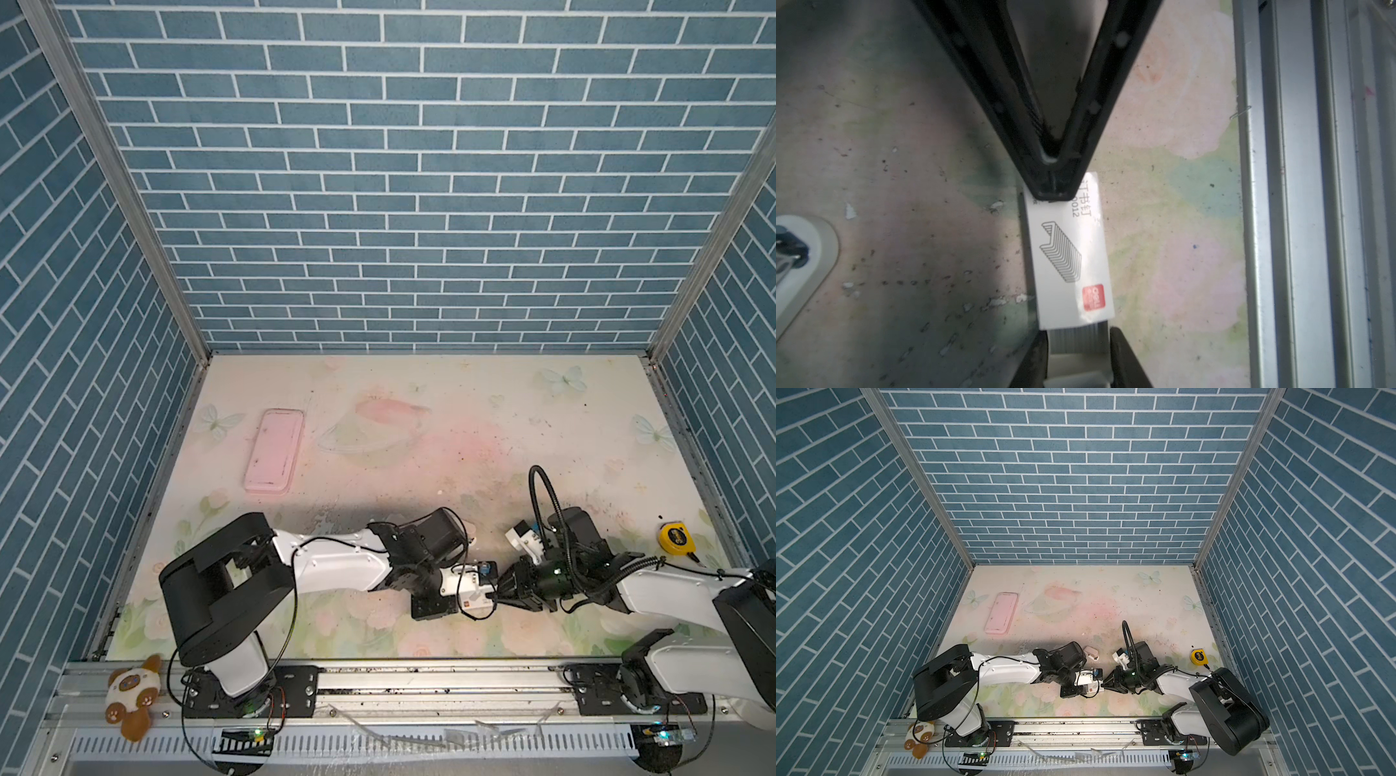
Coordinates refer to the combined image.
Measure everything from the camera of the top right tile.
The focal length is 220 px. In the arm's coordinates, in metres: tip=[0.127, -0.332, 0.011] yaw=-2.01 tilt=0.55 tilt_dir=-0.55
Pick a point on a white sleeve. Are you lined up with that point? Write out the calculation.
White sleeve: at (1070, 255)
Where the gripper would land: (1075, 337)
Offset right in the image: about -0.003 m
Offset up in the image: about 0.034 m
Image right, in the arm's axes = (cos(yaw), sin(yaw)) = (cos(-2.01), sin(-2.01)) = (-0.425, -0.905)
Image up, in the arm's axes = (-sin(yaw), cos(yaw)) = (0.905, -0.425)
Move = offset right * image right + offset up * image up = -0.003 * (-0.425, -0.905) + 0.034 * (0.905, -0.425) = (0.032, -0.012) m
Target = tip + move = (0.127, -0.332) + (0.032, -0.012) = (0.159, -0.344) m
Distance to move = sqrt(0.032^2 + (-0.012)^2) = 0.034 m
Lined up (within 0.02 m)? 0.034 >= 0.02, so no
